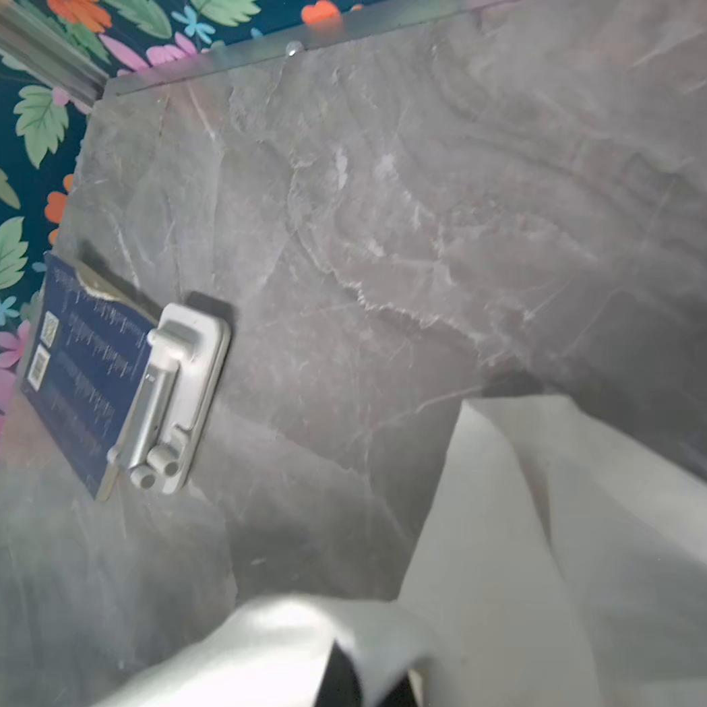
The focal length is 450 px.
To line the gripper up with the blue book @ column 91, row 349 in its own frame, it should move 22cm to the left and 5cm down.
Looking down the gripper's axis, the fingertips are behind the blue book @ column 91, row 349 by 28cm.
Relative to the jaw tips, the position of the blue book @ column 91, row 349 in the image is higher.
